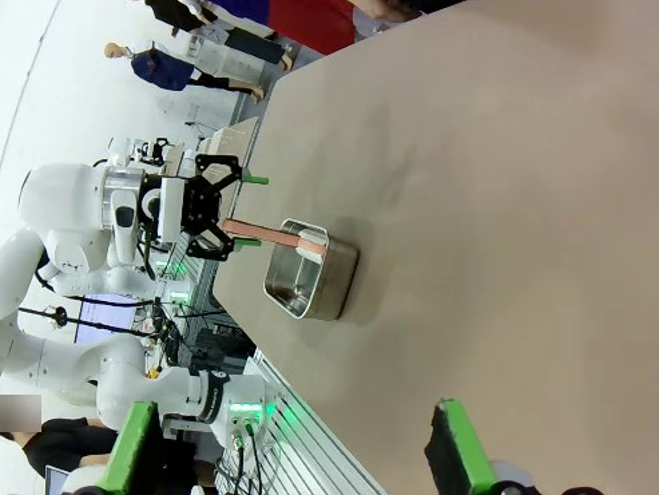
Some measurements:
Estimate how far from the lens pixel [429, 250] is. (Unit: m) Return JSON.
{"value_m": 0.532}
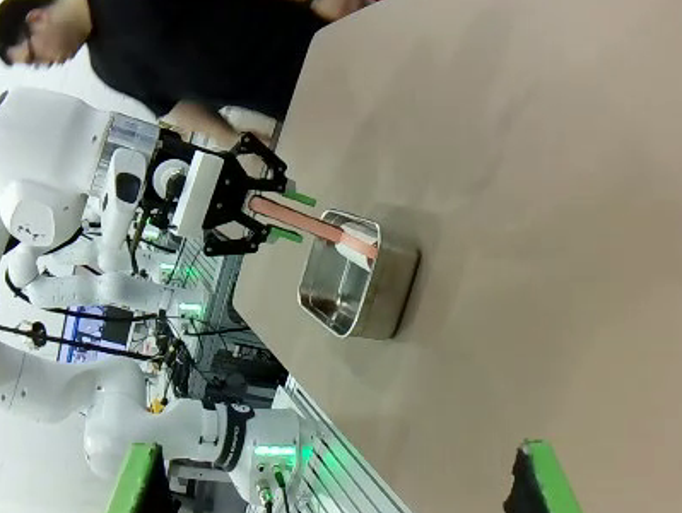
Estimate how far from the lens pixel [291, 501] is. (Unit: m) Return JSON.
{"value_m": 1.095}
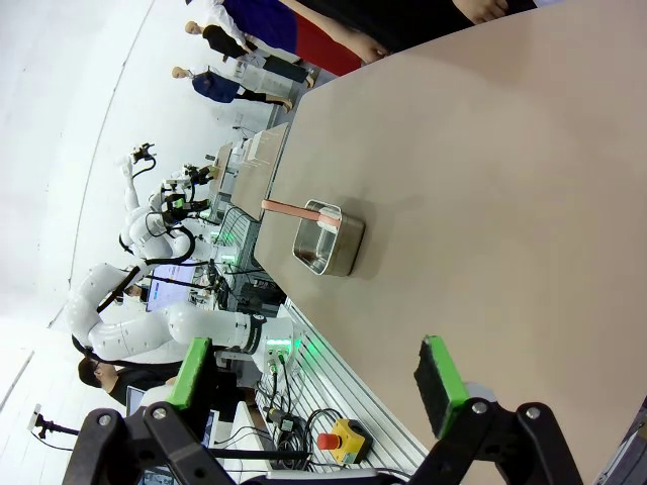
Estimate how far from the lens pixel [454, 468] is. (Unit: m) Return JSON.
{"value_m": 0.073}
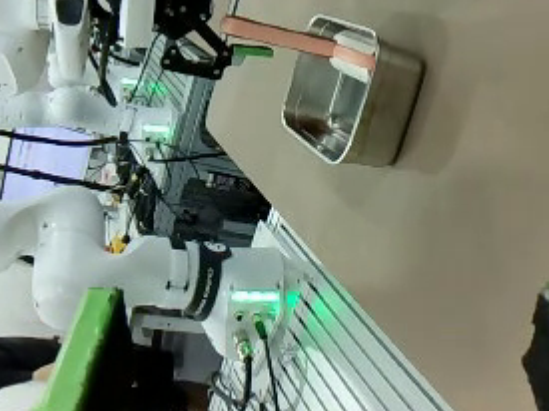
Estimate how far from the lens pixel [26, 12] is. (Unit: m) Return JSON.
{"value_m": 0.604}
